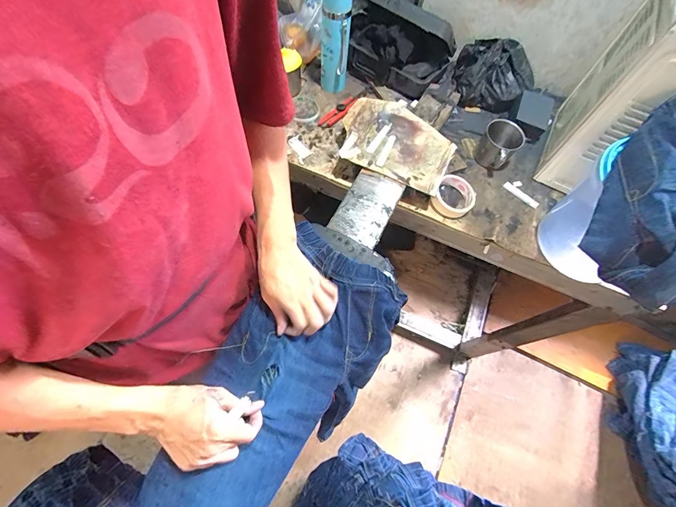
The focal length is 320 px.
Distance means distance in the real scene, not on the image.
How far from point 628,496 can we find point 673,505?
0.167 meters

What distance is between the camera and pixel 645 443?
46.43 inches

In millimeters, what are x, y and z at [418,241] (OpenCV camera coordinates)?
(396, -58, 1561)

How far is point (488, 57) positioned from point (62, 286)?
2.868 ft

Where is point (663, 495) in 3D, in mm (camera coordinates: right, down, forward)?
(1129, 842, 1098)

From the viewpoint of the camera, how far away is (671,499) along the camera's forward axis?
108.3cm

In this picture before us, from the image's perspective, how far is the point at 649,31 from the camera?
500 mm

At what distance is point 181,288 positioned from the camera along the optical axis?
13.11 inches

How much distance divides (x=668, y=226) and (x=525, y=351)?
1.171 m

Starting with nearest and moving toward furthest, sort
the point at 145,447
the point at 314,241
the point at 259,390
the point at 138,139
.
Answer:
1. the point at 138,139
2. the point at 259,390
3. the point at 314,241
4. the point at 145,447

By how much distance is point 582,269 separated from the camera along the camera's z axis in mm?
631

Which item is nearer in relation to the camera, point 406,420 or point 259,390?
point 259,390

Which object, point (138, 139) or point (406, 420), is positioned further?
point (406, 420)

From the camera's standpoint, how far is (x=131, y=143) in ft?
0.685

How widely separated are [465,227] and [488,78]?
0.394 metres

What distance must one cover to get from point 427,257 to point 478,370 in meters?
0.543

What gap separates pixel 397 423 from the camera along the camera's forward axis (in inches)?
50.33

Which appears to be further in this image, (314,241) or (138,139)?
(314,241)

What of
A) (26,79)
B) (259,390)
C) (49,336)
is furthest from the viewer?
(259,390)

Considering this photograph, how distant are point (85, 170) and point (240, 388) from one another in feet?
1.208

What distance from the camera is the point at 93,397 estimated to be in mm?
348

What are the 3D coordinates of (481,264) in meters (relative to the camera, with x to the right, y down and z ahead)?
(0.662, 0.052, 1.456)

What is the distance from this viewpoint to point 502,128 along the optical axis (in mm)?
718
